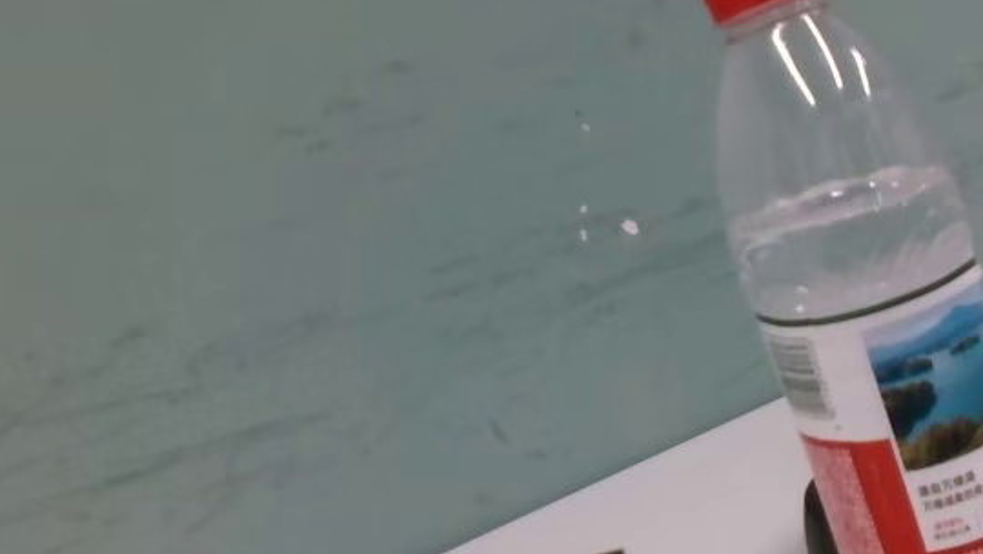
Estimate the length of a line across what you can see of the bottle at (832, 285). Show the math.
True size ≈ 6.1 cm
Edges: (754, 310), (971, 242)
Size in pixels = √((971 − 754)² + (310 − 242)²) = 227 px
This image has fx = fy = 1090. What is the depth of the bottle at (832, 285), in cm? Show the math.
Distance from the camera = focal length × true size ÷ size in pixels = 1090 × 6.1 ÷ 227 = 29.3 cm
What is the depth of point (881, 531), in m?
0.308
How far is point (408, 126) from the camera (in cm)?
54.7
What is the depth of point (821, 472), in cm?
32.1
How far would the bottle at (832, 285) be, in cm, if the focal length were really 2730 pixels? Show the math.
Distance from the camera = focal length × true size ÷ size in pixels = 2730 × 6.1 ÷ 227 = 73.4 cm
